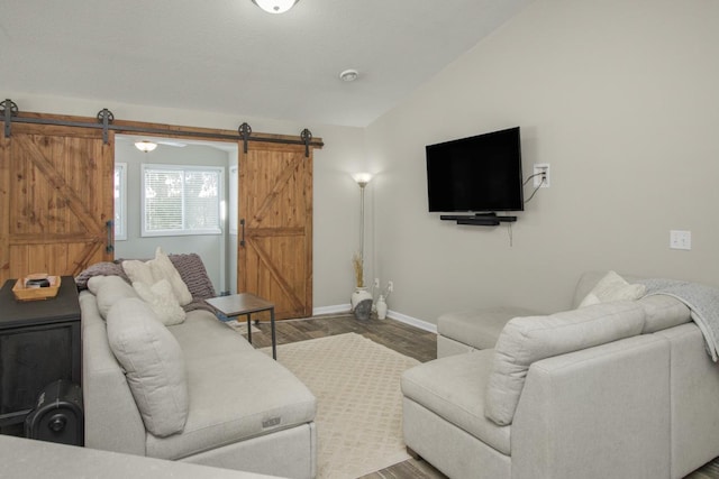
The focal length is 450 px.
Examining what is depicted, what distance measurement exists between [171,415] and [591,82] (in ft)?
11.1

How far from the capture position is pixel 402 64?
4.38 metres

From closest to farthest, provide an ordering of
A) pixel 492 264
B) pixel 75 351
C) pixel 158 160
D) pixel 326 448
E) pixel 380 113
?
pixel 75 351 → pixel 326 448 → pixel 492 264 → pixel 380 113 → pixel 158 160

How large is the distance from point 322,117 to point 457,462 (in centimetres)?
434

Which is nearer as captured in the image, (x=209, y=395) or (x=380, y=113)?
(x=209, y=395)

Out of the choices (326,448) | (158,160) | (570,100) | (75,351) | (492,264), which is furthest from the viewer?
(158,160)

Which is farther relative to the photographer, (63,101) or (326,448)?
(63,101)

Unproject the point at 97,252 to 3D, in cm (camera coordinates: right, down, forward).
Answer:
(-262, 13, 450)

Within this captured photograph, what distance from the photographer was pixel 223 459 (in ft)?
6.12

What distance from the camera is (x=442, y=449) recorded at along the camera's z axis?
2141mm

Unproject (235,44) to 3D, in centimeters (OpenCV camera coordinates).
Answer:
(-103, -163, 376)

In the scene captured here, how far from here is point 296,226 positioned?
5.57 m

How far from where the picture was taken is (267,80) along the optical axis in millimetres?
4441

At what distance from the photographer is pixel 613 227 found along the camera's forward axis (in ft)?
10.4

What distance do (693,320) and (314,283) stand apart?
163 inches

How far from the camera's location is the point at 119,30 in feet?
11.2

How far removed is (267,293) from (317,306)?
2.23 feet

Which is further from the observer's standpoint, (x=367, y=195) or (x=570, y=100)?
(x=367, y=195)

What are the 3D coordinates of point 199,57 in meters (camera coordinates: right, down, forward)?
(-1.39, -1.57, 3.90)

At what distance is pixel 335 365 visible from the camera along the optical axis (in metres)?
3.82

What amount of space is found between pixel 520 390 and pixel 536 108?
8.80 feet

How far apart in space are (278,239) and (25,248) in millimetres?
2475

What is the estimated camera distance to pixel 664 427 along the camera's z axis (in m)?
1.99
